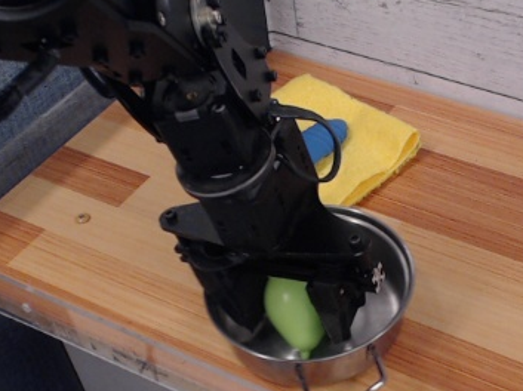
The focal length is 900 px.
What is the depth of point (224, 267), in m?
0.413
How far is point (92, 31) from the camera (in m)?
0.256
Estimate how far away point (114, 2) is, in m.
0.250
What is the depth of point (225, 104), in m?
0.323
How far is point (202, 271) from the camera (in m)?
0.407
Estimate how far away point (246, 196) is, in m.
0.351
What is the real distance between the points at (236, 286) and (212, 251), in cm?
2.5
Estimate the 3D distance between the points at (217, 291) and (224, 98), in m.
0.122
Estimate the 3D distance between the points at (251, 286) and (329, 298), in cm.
6.6
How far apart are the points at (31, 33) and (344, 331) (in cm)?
20.2
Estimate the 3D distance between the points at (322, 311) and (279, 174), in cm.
6.8
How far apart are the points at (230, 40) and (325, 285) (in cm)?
11.6
